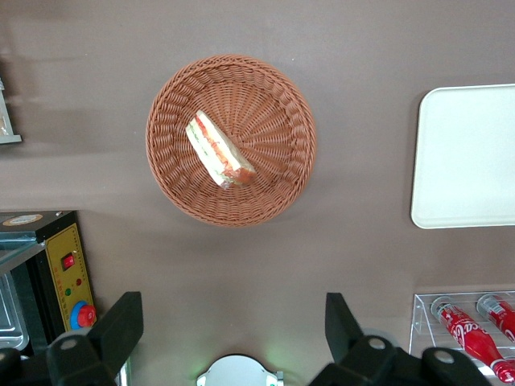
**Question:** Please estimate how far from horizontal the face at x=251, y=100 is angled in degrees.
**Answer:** 5

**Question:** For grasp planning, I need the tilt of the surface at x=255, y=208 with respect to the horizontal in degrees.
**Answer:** 52

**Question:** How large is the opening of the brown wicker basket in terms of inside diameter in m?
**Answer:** 0.27

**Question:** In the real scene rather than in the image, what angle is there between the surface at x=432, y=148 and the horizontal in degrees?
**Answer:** 0

